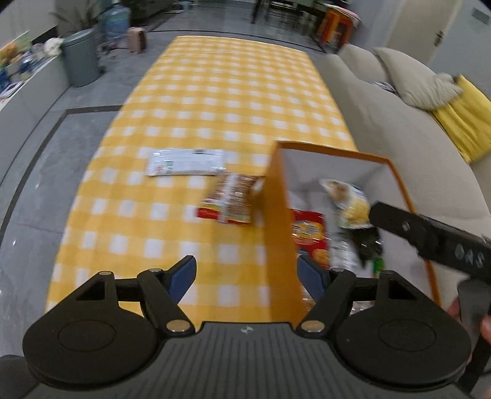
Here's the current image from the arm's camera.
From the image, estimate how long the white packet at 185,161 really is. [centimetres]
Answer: The longest side of the white packet at 185,161 is approximately 14.5 cm.
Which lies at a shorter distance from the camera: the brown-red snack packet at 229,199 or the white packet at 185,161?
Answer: The brown-red snack packet at 229,199 and the white packet at 185,161 differ in depth, and the closer of them is the brown-red snack packet.
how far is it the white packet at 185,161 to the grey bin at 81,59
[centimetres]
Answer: Measured point to point, the white packet at 185,161 and the grey bin at 81,59 are 151.1 cm apart.
